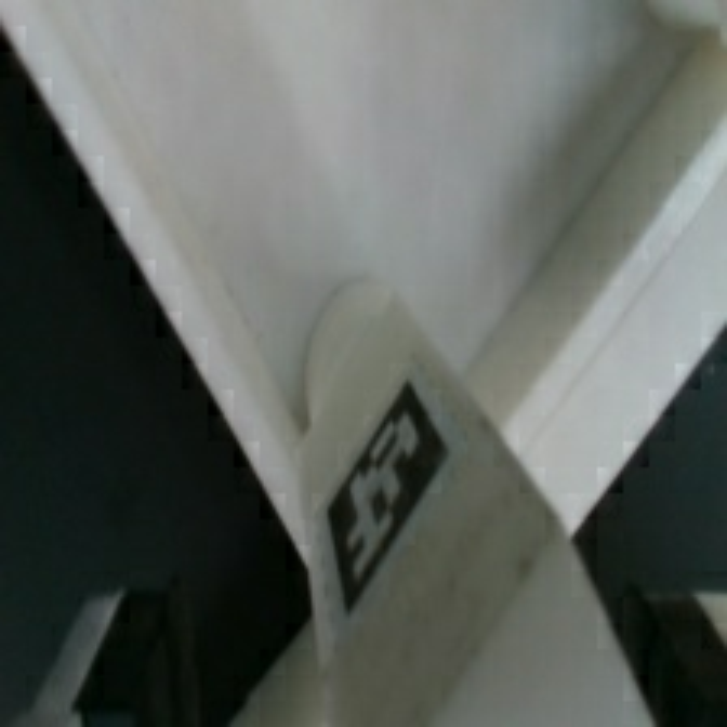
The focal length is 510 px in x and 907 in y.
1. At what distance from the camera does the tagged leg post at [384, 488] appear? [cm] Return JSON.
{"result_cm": 8.3}
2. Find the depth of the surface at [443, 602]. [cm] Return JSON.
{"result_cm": 6.3}
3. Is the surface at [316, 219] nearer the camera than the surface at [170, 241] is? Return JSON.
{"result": false}
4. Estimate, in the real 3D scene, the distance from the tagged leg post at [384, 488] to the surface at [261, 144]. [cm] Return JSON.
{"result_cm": 7.0}
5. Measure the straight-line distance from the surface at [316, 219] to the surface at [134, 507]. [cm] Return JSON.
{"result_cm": 6.7}
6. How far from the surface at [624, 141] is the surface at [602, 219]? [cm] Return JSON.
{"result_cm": 1.9}
